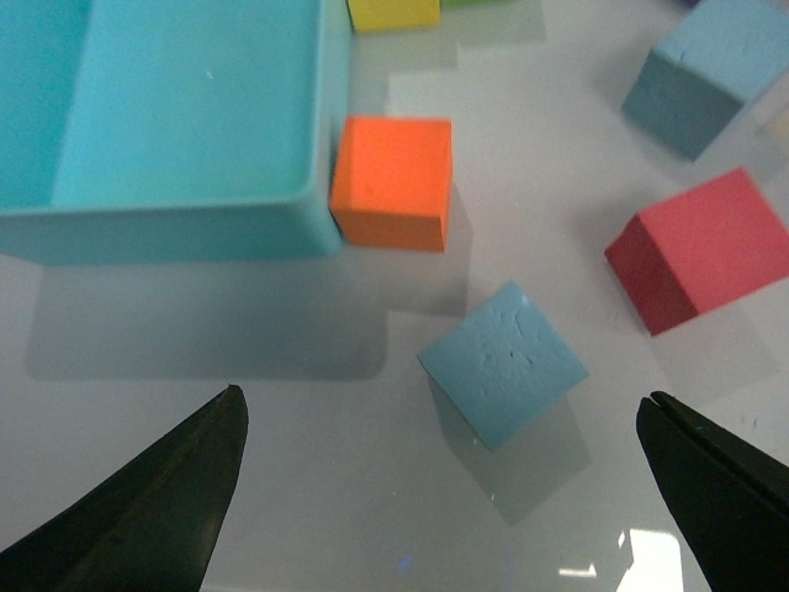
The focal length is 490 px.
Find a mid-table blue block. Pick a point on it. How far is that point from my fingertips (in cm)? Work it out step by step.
Where the fingertips would meet: pixel (437, 406), depth ≈ 10.2 cm
Mid-table blue block: pixel (709, 68), depth ≈ 26.1 cm
Forward = object depth − fingertip depth = 26.1 − 10.2 = 15.9 cm
Right of the fingertips ≈ 16.0 cm
Down from the fingertips ≈ -14.7 cm
Distance = √(forward² + right² + down²) = √(15.9² + 16.0² + (-14.7)²) = 26.9 cm
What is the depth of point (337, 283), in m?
0.33
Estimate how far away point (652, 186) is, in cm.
31.9
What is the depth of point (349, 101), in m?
0.36
